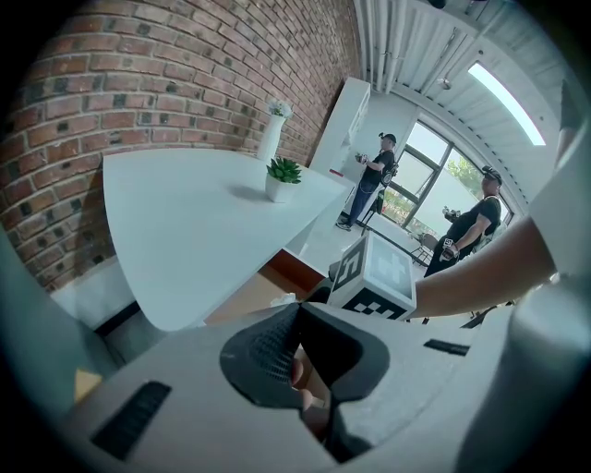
Measure pixel (259,202) to the drawer at (269,276), straight line. (in centimeters) Round it. Answer: About 27 cm.
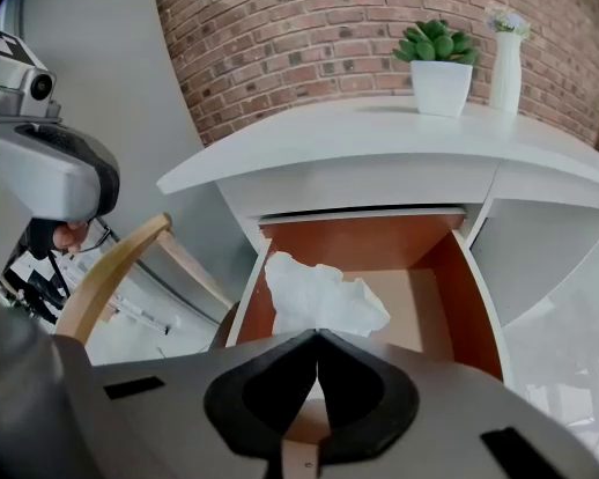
Measure the open drawer at (472,295) to the crumpled paper at (317,295), straight line. (in centimeters) Round it. Answer: About 20 cm.
